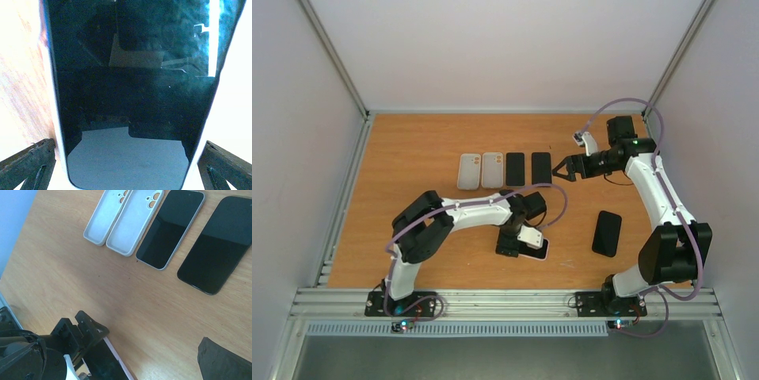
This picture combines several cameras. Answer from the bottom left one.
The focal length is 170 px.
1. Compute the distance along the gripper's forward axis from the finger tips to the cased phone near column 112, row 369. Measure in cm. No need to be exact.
15 centimetres
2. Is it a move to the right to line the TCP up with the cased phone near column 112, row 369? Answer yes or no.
No
